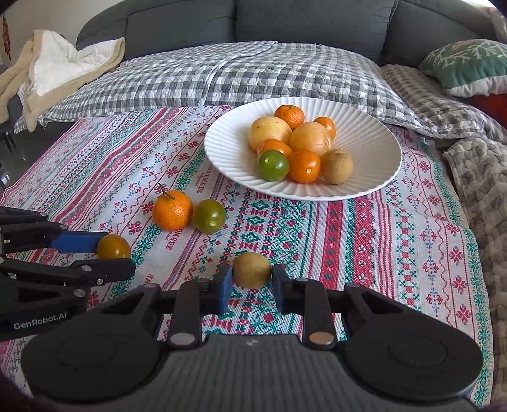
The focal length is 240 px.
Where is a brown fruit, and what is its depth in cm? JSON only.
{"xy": [252, 269], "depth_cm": 13.7}
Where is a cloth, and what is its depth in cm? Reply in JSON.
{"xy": [412, 238], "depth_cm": 17.3}
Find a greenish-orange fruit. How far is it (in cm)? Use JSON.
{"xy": [113, 246], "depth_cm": 16.0}
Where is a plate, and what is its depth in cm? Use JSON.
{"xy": [222, 146], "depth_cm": 23.9}
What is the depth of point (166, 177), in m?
0.27
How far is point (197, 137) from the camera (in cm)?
31.4
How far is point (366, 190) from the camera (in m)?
0.17
